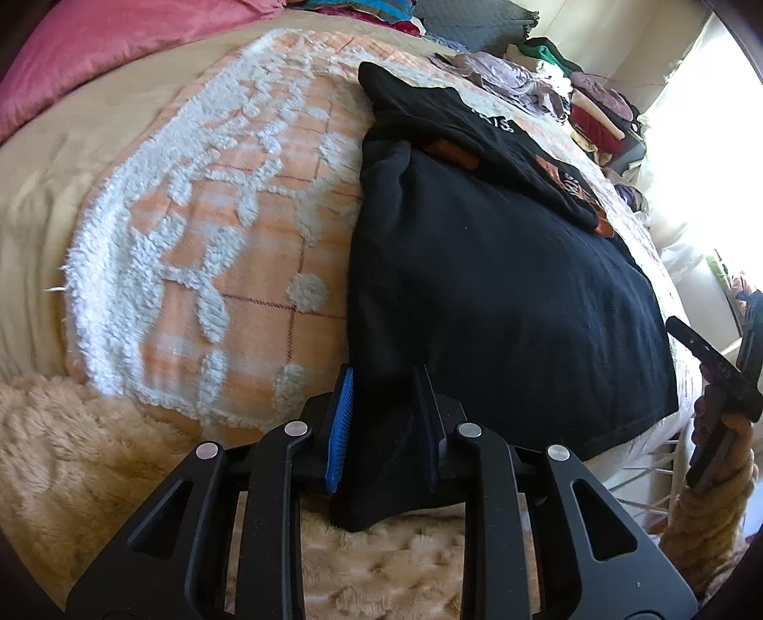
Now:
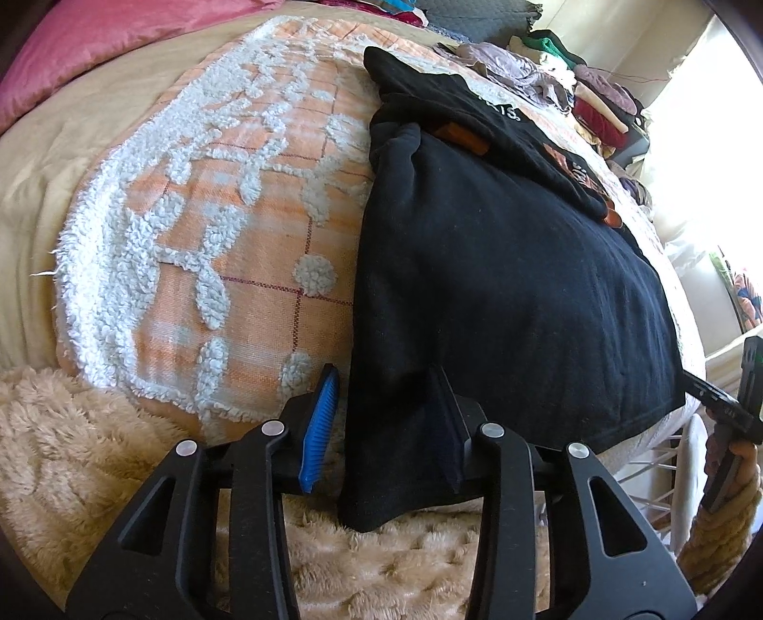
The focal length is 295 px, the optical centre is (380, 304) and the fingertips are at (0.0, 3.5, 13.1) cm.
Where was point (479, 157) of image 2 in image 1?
[470, 172]
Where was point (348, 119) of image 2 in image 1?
[341, 137]
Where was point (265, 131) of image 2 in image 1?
[261, 152]
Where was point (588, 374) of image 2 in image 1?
[576, 384]
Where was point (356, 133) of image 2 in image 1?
[349, 152]
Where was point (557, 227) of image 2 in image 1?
[545, 240]
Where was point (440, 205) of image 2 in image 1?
[427, 223]
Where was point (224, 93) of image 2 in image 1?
[222, 111]
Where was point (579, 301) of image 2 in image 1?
[566, 312]
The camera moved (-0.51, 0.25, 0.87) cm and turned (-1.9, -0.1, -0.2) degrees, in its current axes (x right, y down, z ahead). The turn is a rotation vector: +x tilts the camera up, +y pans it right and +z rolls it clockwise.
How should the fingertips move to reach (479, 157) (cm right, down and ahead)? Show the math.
Match in image 1: (470, 172)
Lens distortion: too large to triangulate
Depth by eye ≈ 21.3 cm
Right of the camera ≈ 8.2 cm
Down from the camera ≈ -12.2 cm
From the fingertips = (right, down, depth) − fingertips = (8.2, -12.2, 21.3) − (0.0, 3.5, 13.1) = (8.2, -15.7, 8.2) cm
Would closing now pinch that exact spot? no
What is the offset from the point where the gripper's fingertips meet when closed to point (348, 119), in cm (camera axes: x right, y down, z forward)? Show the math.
Match in image 1: (341, 137)
Lens distortion: too large to triangulate
Depth by eye ≈ 18.6 cm
Right of the camera ≈ -2.4 cm
Down from the camera ≈ -13.7 cm
From the fingertips = (right, down, depth) − fingertips = (-2.4, -13.7, 18.6) − (0.0, 3.5, 13.1) = (-2.4, -17.2, 5.5) cm
Would closing now pinch that exact spot? no
